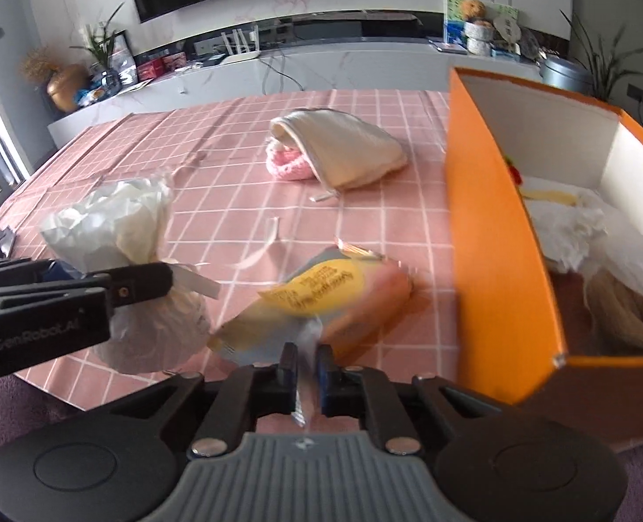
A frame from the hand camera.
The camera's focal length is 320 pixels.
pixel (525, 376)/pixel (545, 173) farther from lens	Pixel (545, 173)
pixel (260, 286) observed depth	26.0 cm
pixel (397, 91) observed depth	54.0 cm
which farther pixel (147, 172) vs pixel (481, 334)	Pixel (147, 172)
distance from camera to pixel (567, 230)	18.6 cm
